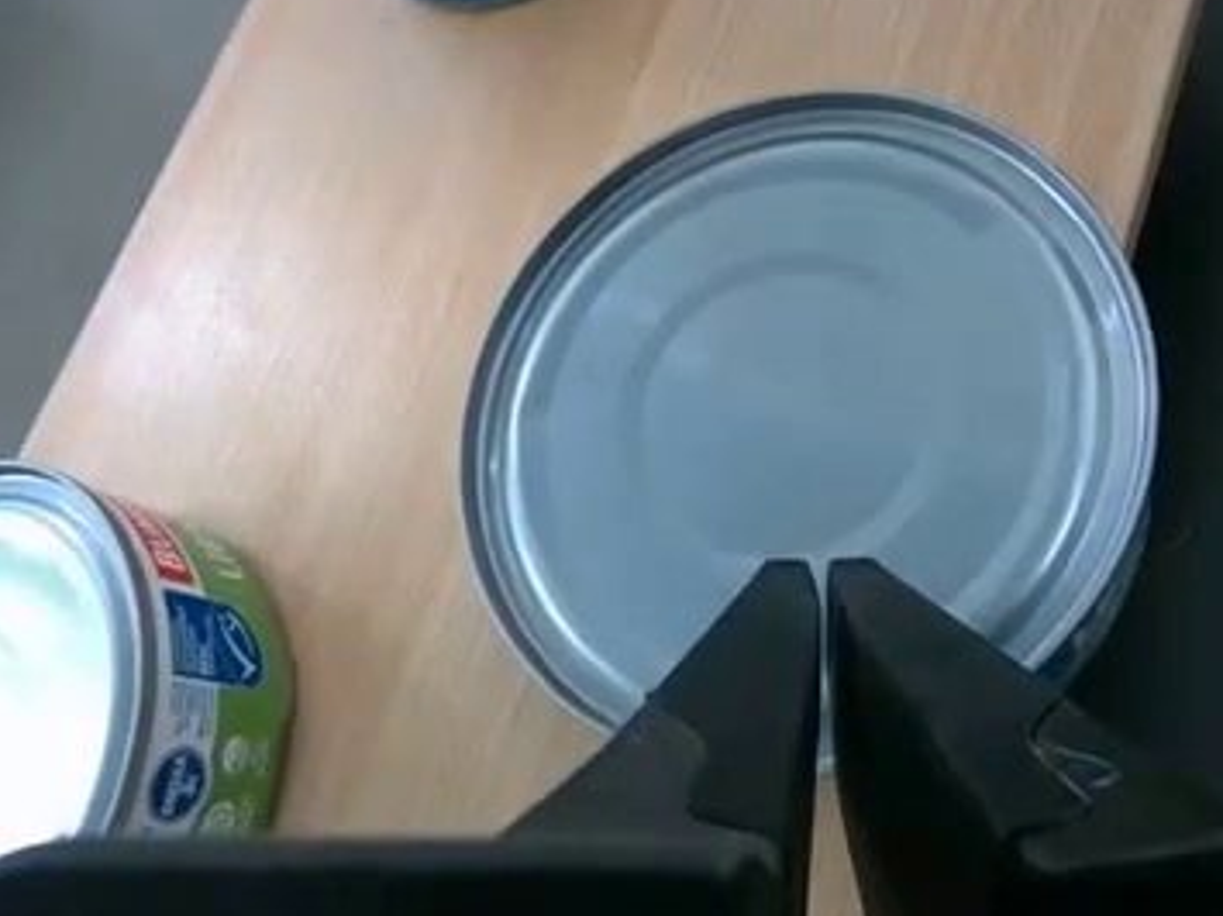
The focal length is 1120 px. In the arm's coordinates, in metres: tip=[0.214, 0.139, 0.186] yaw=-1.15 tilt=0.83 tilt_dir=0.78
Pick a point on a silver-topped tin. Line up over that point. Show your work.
Silver-topped tin: at (811, 401)
Going straight down, the gripper lands at: (1043, 782)
Error right in the picture ≈ -0.004 m
Error up in the picture ≈ 0.029 m
Picture right, in the arm's axes = (cos(yaw), sin(yaw)) = (cos(-1.15), sin(-1.15)) = (0.408, -0.913)
Picture up, in the arm's axes = (-sin(yaw), cos(yaw)) = (0.913, 0.408)
Move = error right × picture right + error up × picture up = -0.004 × (0.408, -0.913) + 0.029 × (0.913, 0.408) = (0.025, 0.015) m
Goal = tip + move = (0.214, 0.139) + (0.025, 0.015) = (0.239, 0.154) m
Distance to move = √(0.025² + 0.015²) = 0.029 m
Lined up before moving (within 0.02 m)? 0.029 ≥ 0.02, so no
